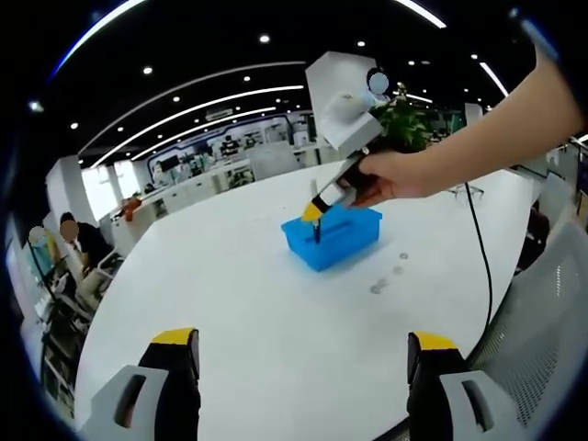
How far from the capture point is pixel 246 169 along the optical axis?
166.55 inches

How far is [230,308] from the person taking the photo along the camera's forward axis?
281 mm

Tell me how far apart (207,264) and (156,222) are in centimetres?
77.5

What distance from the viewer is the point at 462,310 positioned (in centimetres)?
18.8

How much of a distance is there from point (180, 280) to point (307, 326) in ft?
1.028

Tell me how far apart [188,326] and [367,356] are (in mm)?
270

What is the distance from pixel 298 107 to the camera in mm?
4466

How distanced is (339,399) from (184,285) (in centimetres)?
36.3

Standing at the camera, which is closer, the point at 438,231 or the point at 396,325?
the point at 396,325

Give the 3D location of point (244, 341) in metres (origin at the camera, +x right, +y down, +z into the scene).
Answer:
(-0.081, 0.138, 0.225)

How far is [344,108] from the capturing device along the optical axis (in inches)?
7.09

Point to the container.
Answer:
(335, 237)

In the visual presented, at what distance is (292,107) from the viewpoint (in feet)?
14.541

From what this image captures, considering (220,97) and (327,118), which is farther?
(220,97)

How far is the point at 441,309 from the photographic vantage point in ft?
0.669

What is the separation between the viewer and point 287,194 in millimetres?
742

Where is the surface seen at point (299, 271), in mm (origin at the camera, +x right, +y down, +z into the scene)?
(-9, 58, 336)

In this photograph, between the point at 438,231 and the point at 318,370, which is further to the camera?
the point at 438,231
